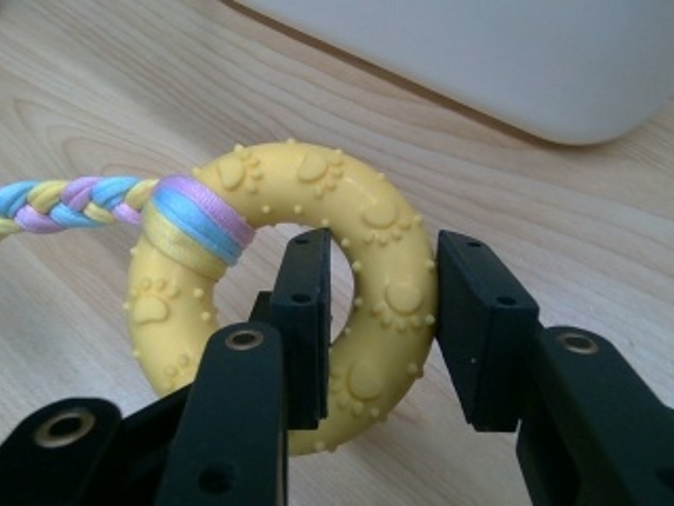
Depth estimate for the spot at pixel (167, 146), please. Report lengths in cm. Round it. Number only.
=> 21
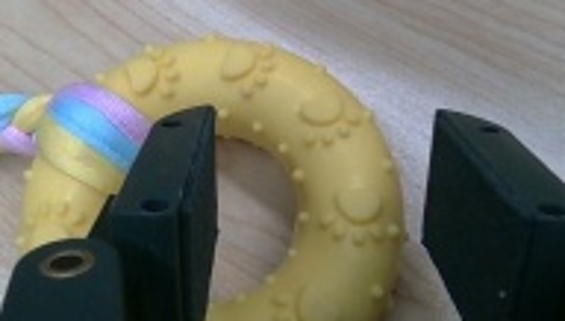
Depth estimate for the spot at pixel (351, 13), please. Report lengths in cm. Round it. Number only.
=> 14
